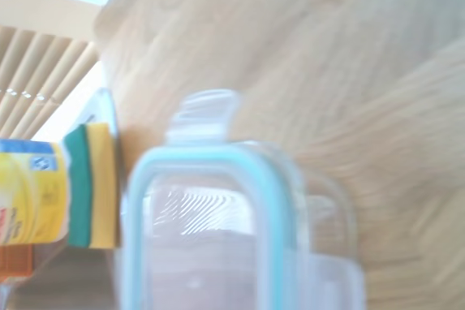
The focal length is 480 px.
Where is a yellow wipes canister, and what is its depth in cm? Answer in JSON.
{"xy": [7, 196], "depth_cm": 44.5}
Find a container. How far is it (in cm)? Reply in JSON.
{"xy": [213, 256], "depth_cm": 25.8}
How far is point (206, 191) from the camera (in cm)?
24.6
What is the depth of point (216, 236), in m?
0.253
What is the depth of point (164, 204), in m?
0.272
